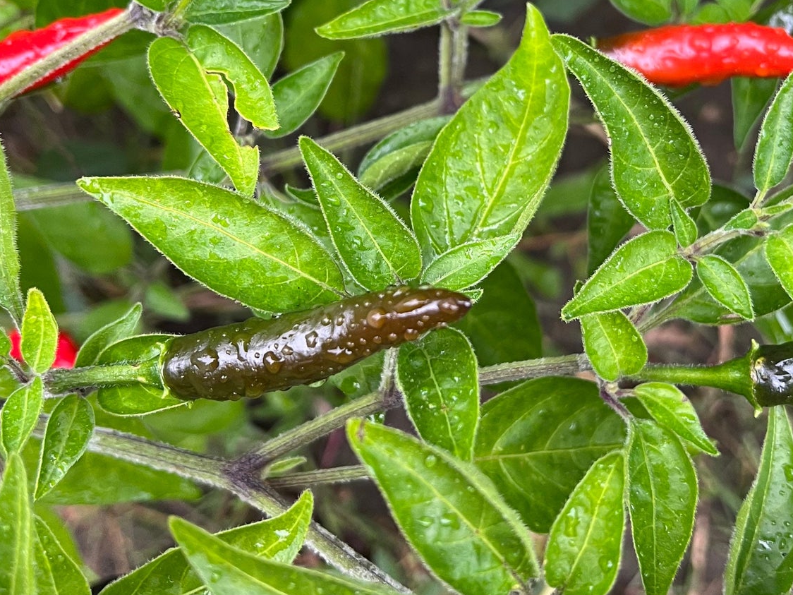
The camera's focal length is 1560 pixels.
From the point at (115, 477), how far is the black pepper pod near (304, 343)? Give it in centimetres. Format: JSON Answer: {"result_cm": 10.1}
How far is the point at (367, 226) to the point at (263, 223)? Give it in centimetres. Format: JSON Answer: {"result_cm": 1.7}
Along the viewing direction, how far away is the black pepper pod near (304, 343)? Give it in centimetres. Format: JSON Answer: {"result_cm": 25.0}
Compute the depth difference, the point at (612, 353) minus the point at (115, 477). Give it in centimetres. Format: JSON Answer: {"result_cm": -5.3}
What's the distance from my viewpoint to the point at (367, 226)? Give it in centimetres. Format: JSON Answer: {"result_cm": 26.1}
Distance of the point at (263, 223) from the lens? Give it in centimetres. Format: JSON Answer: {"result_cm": 26.0}
